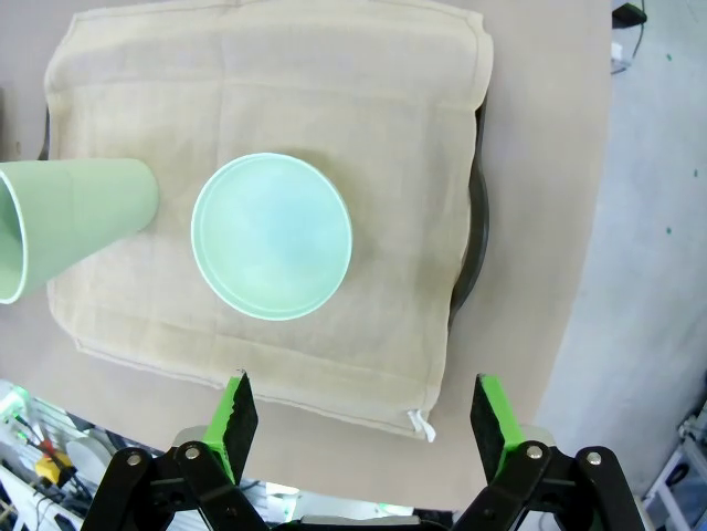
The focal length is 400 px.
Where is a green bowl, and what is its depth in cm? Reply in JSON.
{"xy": [271, 236], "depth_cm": 29.4}
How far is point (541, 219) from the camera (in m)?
0.288
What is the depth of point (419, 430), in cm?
34.2
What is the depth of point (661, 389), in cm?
125.8
